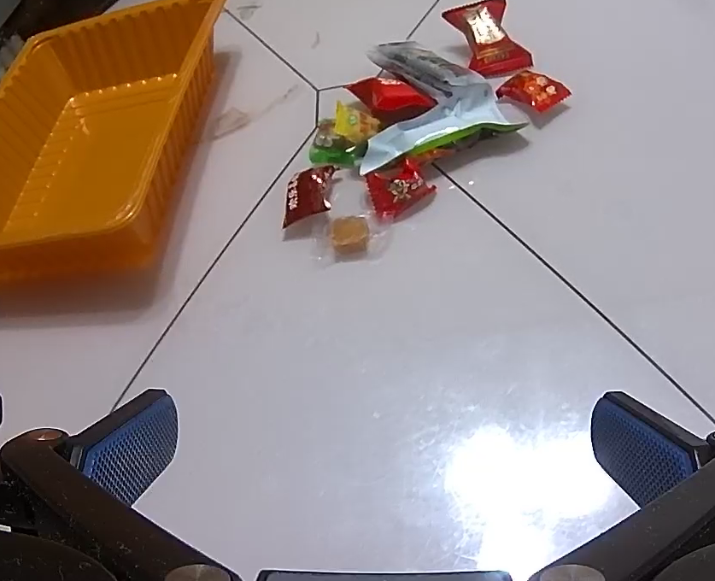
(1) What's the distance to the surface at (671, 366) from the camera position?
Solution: 11.7 inches
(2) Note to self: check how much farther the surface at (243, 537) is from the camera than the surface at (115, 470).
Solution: 7.6 inches
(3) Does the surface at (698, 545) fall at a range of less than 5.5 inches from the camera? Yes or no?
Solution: yes
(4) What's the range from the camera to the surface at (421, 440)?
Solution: 12.1 inches
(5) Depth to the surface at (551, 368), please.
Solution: 12.3 inches
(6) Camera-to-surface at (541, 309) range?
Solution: 13.1 inches
